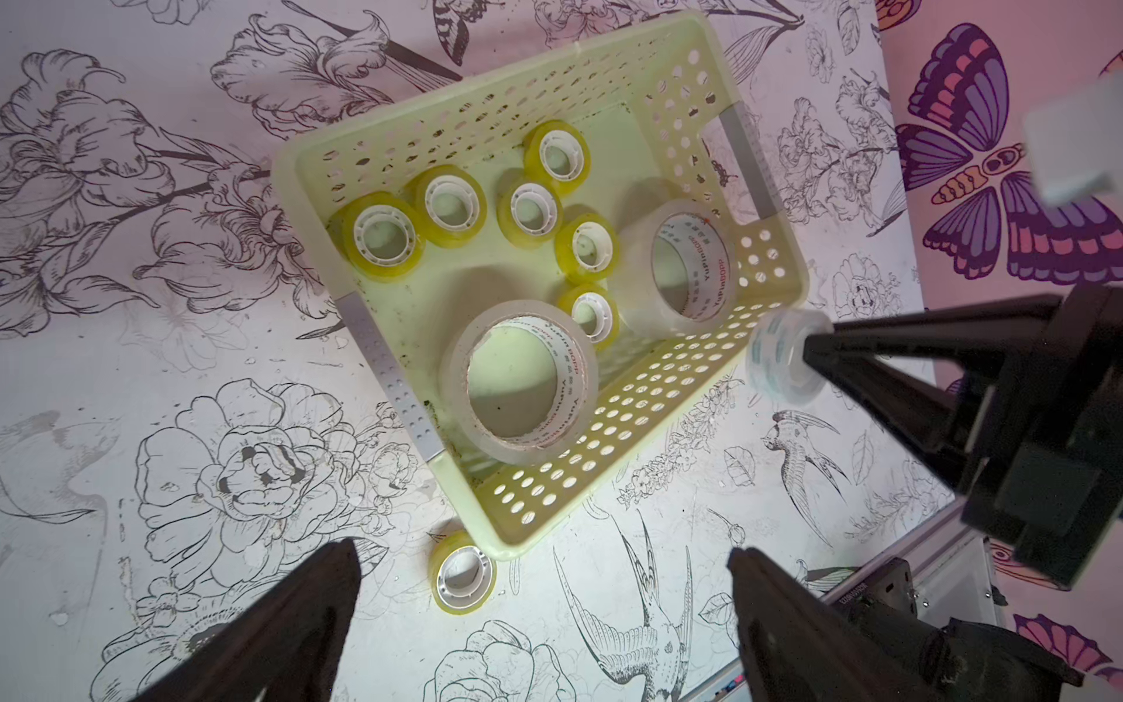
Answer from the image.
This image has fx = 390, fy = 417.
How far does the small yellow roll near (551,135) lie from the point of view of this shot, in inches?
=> 11.5
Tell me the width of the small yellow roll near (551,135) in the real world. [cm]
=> 5.2
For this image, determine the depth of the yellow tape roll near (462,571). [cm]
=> 26.4
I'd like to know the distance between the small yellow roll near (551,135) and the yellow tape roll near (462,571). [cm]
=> 29.5
